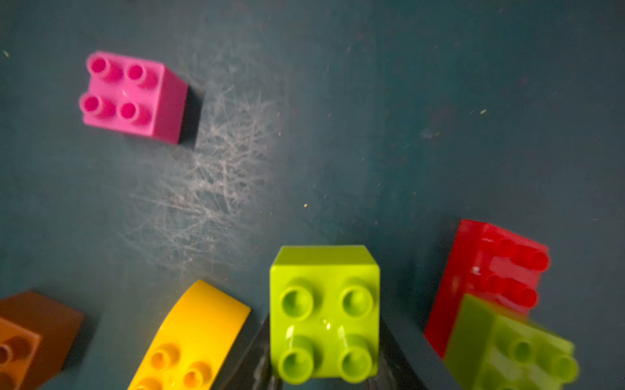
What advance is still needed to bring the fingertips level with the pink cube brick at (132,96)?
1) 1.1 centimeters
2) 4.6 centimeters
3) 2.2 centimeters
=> 2) 4.6 centimeters
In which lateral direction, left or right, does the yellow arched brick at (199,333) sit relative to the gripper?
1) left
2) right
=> 1) left
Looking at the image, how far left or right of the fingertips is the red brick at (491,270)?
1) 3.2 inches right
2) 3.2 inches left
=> 1) 3.2 inches right
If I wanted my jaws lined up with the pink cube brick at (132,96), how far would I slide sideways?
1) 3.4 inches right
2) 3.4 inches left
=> 2) 3.4 inches left
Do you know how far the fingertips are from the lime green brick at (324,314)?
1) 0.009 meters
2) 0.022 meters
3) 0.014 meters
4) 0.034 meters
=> 4) 0.034 meters
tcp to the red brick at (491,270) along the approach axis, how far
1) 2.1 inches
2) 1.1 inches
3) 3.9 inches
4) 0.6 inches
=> 4) 0.6 inches
